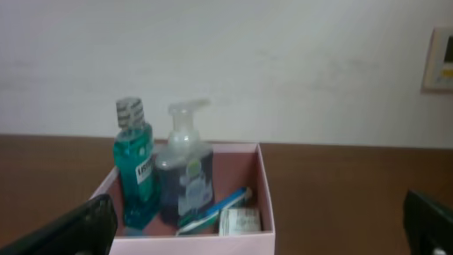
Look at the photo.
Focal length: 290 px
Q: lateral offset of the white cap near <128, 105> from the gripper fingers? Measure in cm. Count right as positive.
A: -15.4
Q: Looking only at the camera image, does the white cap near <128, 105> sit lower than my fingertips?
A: no
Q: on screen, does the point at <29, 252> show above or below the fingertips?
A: below
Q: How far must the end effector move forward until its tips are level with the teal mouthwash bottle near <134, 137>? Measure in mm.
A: 234
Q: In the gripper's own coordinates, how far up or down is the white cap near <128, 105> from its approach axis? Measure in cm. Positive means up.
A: -7.5
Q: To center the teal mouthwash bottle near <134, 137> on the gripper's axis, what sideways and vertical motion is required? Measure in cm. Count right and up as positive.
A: (-14.9, -11.4)
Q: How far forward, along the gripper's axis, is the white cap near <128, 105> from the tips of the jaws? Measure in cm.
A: 24.6
